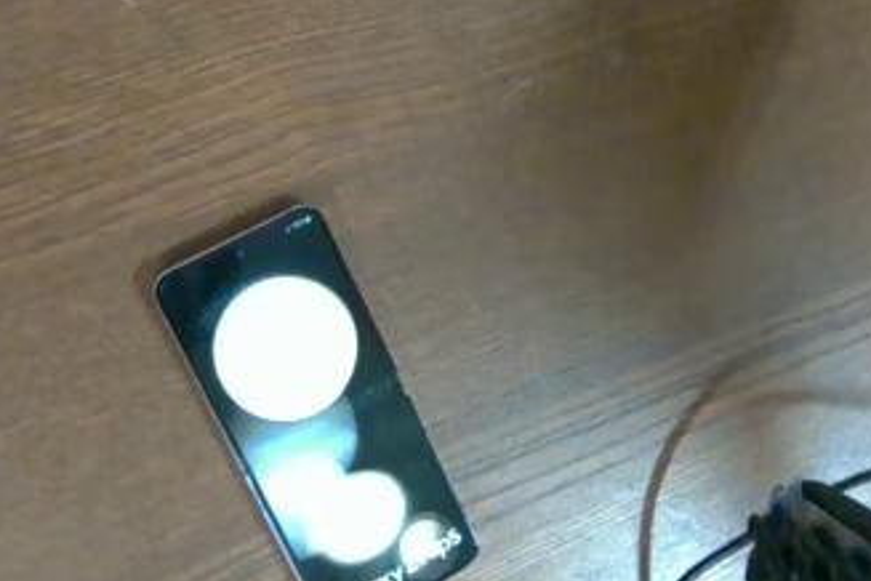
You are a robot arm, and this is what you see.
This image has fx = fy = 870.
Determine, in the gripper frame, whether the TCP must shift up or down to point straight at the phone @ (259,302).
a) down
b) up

a

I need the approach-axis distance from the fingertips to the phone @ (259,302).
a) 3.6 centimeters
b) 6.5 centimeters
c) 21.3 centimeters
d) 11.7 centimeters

c

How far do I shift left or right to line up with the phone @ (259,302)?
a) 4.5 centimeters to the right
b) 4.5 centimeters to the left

b

